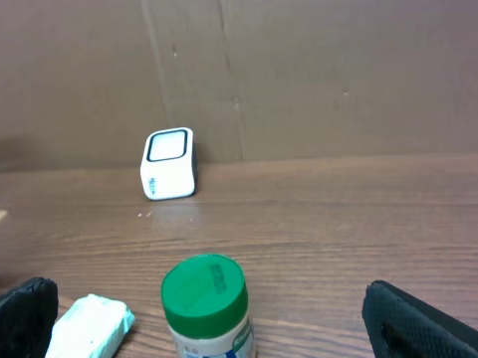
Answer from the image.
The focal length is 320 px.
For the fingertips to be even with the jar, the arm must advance 11.2 cm.
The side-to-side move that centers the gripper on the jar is 0.6 cm left.
